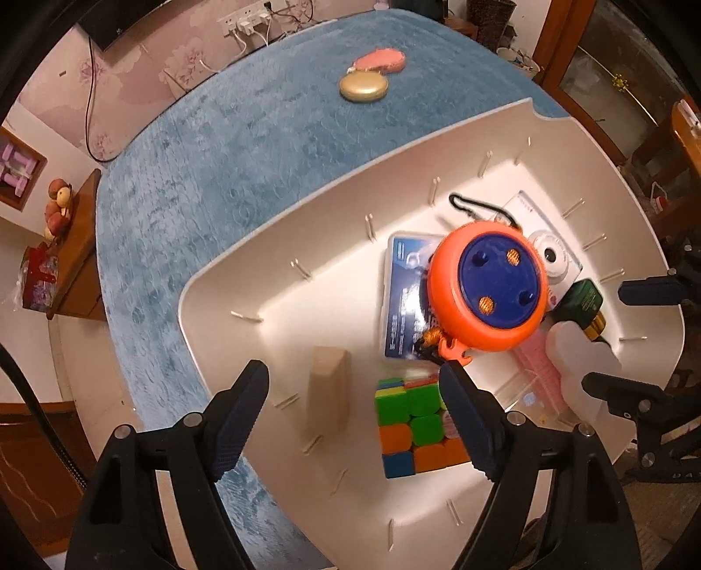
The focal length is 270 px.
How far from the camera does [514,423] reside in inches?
2.62

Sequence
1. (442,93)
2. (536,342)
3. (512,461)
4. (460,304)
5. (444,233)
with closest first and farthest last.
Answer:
(512,461)
(460,304)
(536,342)
(444,233)
(442,93)

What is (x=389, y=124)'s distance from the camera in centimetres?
22.9

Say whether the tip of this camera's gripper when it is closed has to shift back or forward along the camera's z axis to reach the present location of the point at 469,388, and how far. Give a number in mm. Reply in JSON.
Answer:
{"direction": "back", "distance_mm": 43}

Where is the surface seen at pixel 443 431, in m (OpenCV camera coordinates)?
(0.050, 0.076, 0.129)

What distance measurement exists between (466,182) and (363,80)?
0.16 m

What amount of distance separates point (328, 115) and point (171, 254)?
0.713 ft

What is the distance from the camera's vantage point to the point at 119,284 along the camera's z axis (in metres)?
0.24

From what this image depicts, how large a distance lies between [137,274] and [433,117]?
0.36 metres

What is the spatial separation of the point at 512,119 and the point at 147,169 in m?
0.42

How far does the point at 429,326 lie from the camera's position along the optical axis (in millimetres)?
160

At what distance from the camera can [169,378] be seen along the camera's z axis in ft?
0.69

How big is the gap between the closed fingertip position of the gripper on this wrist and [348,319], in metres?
0.07

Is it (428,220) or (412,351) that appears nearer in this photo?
(412,351)

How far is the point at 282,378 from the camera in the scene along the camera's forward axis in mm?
195

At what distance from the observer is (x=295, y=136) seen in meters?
0.24

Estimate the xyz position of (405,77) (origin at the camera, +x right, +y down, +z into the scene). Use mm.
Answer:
(63, -257, 241)

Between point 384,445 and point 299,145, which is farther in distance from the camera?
point 299,145

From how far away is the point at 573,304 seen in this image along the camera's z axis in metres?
0.15

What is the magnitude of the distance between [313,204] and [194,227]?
0.17 meters

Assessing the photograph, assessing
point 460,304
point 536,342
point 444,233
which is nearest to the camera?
point 460,304

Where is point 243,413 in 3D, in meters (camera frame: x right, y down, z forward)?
(-0.038, 0.042, 0.083)

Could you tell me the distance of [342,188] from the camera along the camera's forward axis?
0.13 metres

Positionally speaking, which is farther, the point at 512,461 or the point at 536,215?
the point at 536,215

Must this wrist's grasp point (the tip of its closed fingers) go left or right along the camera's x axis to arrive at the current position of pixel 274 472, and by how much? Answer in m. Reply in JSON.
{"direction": "left", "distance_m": 0.042}

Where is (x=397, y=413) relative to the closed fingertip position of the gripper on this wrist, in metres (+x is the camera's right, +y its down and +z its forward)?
(0.025, 0.030, 0.004)

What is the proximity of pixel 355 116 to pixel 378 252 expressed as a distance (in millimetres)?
155
